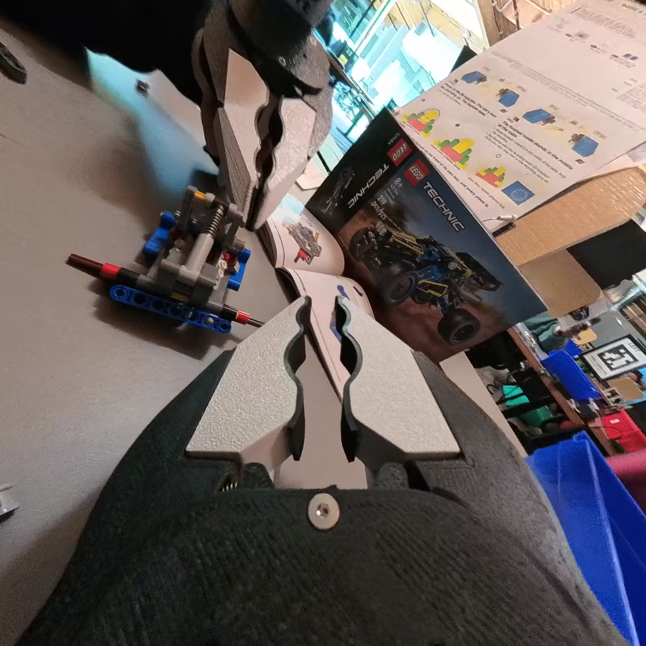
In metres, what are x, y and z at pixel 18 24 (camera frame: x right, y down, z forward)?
(-0.216, -0.212, 0.192)

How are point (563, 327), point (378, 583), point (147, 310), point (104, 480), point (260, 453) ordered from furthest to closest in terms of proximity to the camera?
point (563, 327) > point (147, 310) > point (104, 480) > point (260, 453) > point (378, 583)

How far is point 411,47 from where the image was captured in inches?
173.89

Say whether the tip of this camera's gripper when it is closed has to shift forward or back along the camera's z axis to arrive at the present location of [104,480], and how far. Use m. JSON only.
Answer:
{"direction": "back", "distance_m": 0.053}

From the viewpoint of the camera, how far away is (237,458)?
0.063 meters

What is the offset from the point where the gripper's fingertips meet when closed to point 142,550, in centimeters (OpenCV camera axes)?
(-3.0, 5.2, -10.8)

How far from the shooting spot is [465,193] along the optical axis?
364mm

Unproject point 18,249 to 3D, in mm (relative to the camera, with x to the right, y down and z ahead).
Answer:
(-135, -32, 120)

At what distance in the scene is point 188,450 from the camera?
6.4 cm

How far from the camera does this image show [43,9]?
0.190 metres

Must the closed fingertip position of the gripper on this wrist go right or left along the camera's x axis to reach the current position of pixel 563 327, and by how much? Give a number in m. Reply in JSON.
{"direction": "right", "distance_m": 1.164}

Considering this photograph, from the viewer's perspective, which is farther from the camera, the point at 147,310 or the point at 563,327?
the point at 563,327

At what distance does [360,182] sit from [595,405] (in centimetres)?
202.4

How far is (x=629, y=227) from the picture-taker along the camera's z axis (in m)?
1.074

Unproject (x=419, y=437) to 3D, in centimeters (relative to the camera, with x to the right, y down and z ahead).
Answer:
(2.4, 2.8, 6.7)

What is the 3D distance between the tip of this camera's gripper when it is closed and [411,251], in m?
0.173

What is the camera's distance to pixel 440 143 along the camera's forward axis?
40.3cm

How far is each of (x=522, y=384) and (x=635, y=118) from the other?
1356 mm

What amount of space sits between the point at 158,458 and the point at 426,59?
6.313 meters

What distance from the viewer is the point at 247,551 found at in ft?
0.146

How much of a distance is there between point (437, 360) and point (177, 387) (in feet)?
0.821

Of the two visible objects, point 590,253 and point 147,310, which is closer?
point 147,310

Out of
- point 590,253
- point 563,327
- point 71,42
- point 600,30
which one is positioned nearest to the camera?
point 71,42

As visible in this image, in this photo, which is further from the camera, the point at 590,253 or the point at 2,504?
the point at 590,253

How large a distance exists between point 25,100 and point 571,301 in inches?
68.06

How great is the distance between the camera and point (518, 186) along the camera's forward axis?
0.348m

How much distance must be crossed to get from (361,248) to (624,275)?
147.5 centimetres
